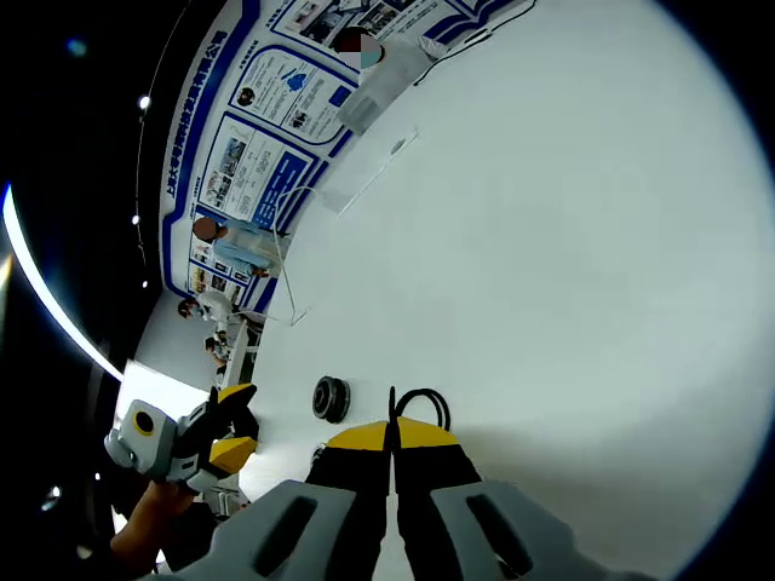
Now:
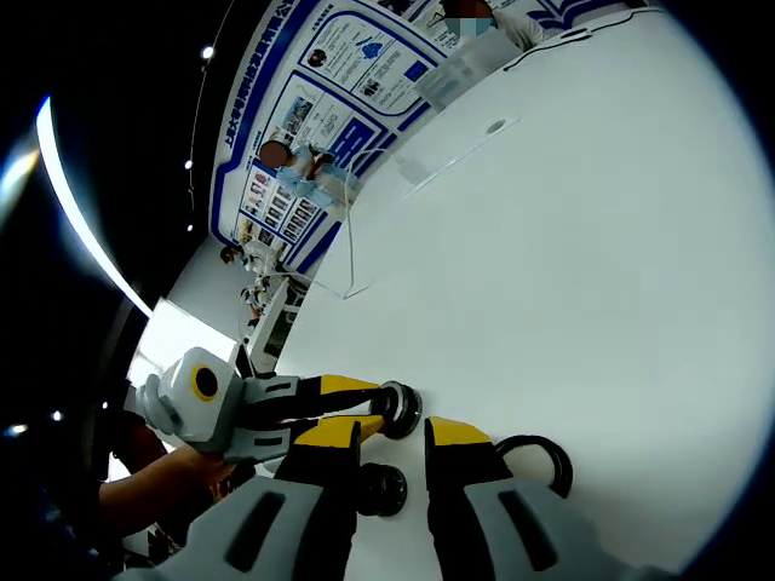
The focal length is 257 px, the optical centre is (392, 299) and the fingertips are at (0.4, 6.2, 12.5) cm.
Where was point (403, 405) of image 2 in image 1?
[332, 395]
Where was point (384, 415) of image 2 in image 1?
[320, 406]
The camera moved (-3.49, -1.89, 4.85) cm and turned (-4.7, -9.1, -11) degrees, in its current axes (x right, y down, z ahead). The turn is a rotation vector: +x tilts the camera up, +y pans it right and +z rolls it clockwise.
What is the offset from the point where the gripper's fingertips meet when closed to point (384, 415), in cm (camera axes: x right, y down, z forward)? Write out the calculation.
Match in image 1: (320, 406)
Lens distortion: small
With the camera's turn undone = (320, 406) rotated by (4.7, 9.1, 11) degrees = (348, 368)
Disparity in y = 368 − 415 = -47 px
Pixels from centre = 368 − 299 = 69 px
Depth = (focal length × move down − pixels from centre × move ahead) / disparity = (257 × (-1.89) − 69 × 4.85) / (-47) = (-485.73 − 334.65) / (-47) = -820.38 / (-47) = 17.5 cm
Right of the camera ≈ -0.6 cm
Down from the camera ≈ 8.5 cm
Offset = (right, down, depth) − fingertips = (-0.6, 8.5, 17.5) − (0.4, 6.2, 12.5) = (-1.0, 2.3, 5.0) cm
Between the fingers? no
